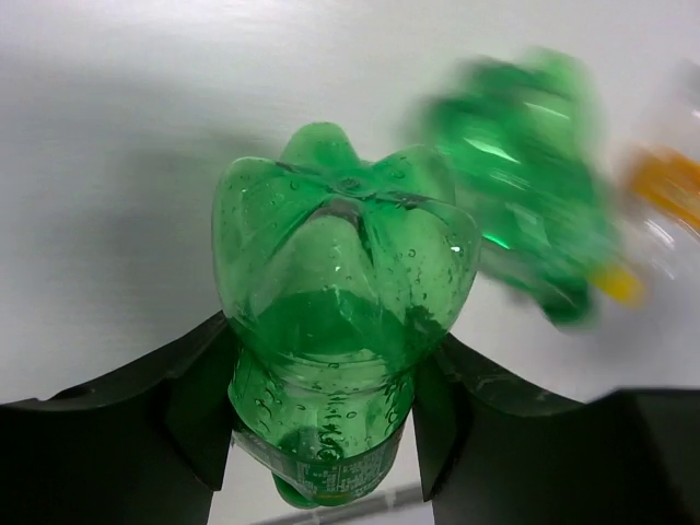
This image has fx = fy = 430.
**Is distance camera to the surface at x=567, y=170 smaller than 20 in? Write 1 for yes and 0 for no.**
1

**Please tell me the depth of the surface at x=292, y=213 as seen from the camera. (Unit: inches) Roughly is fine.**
Approximately 4 in.

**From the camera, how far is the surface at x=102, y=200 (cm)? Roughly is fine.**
Approximately 16 cm.

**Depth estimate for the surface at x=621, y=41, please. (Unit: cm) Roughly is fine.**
Approximately 22 cm.

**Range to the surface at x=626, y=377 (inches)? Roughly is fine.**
Approximately 16 in.

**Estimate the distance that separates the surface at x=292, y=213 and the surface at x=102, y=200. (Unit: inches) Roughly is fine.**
Approximately 4 in.

